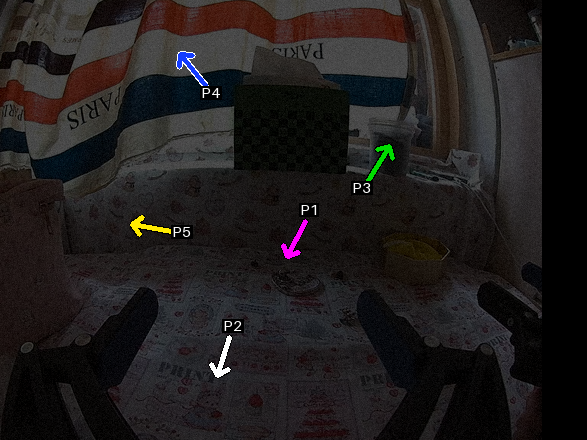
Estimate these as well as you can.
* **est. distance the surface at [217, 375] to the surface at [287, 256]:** 9.7 inches
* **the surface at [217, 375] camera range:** 6.4 inches
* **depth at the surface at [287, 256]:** 15.3 inches
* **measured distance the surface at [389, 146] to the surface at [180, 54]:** 15.4 inches
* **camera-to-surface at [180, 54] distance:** 11.4 inches
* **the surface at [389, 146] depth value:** 14.8 inches
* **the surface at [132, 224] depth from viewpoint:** 15.7 inches
